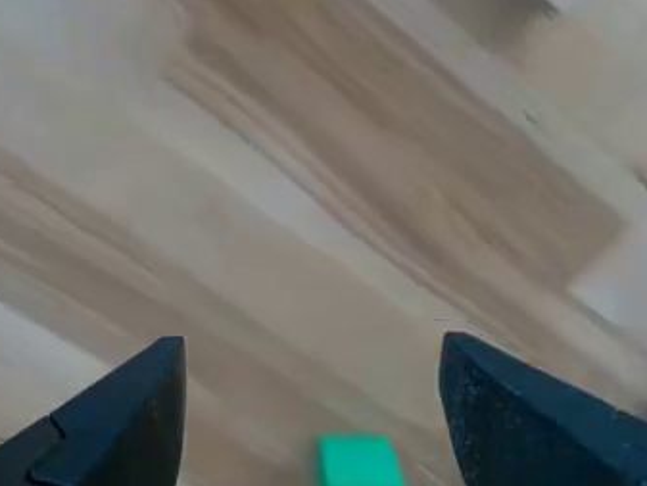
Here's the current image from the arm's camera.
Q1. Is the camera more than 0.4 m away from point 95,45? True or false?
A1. false

